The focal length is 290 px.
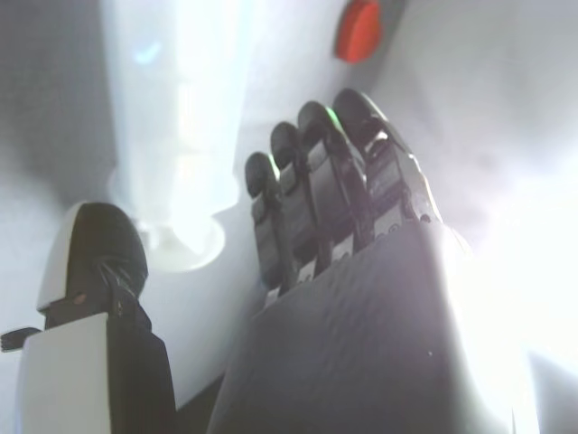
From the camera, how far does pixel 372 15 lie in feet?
0.95

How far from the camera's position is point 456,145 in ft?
1.19

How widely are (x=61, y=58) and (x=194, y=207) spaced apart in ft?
0.35

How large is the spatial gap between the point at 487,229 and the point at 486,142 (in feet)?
0.38

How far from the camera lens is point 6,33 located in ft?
0.42

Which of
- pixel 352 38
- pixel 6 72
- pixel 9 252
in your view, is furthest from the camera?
pixel 352 38

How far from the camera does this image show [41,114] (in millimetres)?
156

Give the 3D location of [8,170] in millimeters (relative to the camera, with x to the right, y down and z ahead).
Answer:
(-168, -31, 161)

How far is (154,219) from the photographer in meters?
0.20

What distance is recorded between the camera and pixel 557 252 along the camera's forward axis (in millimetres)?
363

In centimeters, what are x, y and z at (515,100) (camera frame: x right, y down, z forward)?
(23.0, -13.7, 31.9)

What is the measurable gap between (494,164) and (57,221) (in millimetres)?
431

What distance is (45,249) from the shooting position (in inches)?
8.04

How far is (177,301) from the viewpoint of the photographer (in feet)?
1.20

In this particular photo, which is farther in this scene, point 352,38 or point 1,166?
point 352,38

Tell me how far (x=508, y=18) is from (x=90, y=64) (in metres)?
0.38

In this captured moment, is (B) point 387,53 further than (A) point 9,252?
Yes

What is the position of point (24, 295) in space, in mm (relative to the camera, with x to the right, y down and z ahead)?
(-209, 52, 212)

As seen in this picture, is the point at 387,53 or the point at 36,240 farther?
the point at 387,53

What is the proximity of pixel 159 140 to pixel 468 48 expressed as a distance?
1.125 ft

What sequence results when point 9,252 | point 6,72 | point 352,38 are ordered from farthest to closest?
point 352,38, point 9,252, point 6,72

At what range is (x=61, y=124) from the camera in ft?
0.55

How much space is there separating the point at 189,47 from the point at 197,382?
65.4 cm
